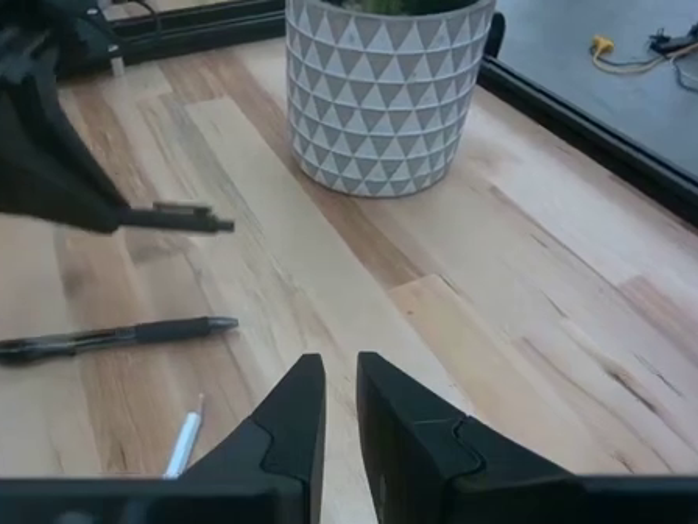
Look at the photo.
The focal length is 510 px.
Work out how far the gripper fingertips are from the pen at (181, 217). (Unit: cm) 17.3 cm
